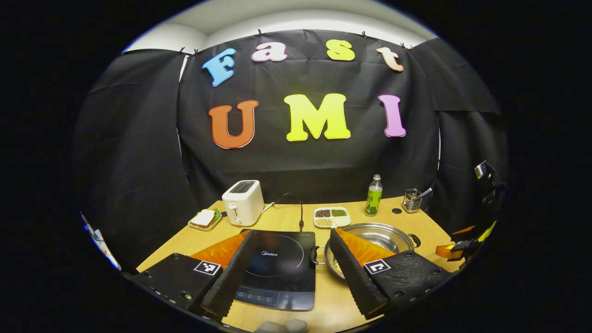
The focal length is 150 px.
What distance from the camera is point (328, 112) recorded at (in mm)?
729

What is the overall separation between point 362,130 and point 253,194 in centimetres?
67.3

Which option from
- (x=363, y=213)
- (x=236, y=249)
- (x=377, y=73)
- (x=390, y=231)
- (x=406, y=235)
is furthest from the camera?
(x=377, y=73)

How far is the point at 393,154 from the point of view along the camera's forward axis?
755 millimetres

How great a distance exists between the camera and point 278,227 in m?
0.565

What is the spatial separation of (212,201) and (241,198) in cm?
48.1

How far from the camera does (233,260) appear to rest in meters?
0.083

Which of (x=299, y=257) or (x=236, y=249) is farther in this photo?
(x=299, y=257)

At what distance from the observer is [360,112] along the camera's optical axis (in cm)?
72.3

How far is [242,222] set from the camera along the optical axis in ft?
1.806

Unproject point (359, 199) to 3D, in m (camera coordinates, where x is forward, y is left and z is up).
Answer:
(0.819, -0.391, -0.209)

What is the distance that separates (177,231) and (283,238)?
30.87 inches

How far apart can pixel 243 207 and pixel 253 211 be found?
64 millimetres

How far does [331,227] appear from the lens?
0.522 meters

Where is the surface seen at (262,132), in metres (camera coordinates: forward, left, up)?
(0.757, 0.176, 0.223)

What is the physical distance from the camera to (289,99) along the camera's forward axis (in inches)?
28.32

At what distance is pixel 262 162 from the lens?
2.584 feet

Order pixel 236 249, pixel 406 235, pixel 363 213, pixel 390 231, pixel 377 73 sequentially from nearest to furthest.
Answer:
pixel 236 249 < pixel 406 235 < pixel 390 231 < pixel 363 213 < pixel 377 73

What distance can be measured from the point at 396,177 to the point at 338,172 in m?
0.405

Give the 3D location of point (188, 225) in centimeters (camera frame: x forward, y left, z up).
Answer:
(51.2, 49.7, -29.6)

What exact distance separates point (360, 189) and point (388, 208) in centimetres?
24.0

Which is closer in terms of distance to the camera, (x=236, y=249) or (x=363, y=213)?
(x=236, y=249)
